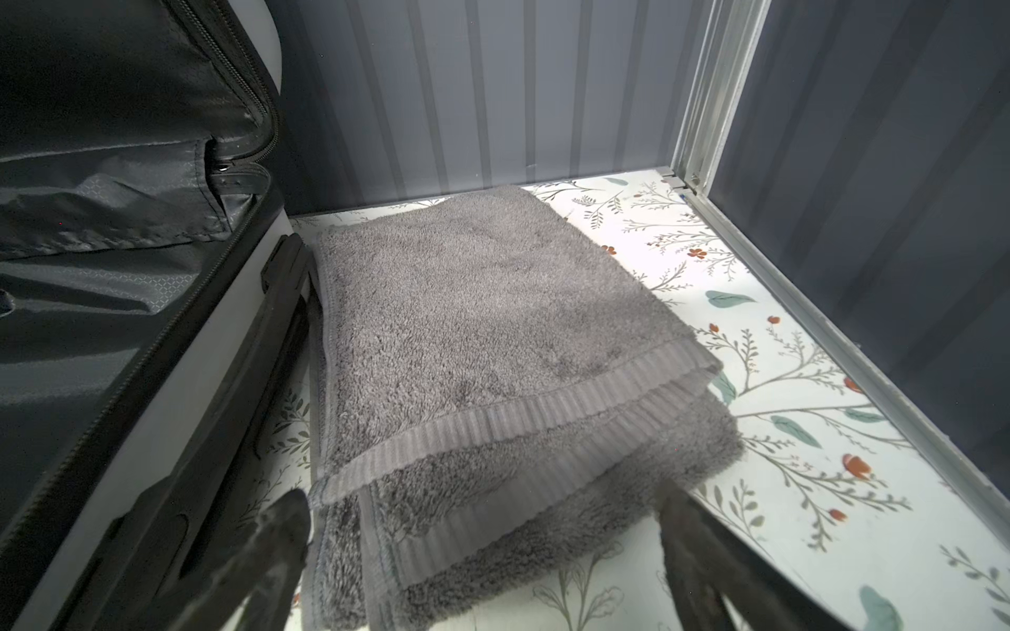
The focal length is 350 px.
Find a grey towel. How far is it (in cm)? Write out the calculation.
Location: (517, 399)
Opposite edges: (319, 445), (695, 341)
Apparent span = sqrt((695 - 319)**2 + (445 - 341)**2) = 390 px
Actual span ~ 20.4 cm
Depth = focal length * actual span / apparent span = 350 * 20.4 / 390 = 18.3 cm
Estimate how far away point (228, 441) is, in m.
0.157
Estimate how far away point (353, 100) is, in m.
0.392
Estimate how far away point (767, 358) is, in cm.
23.0
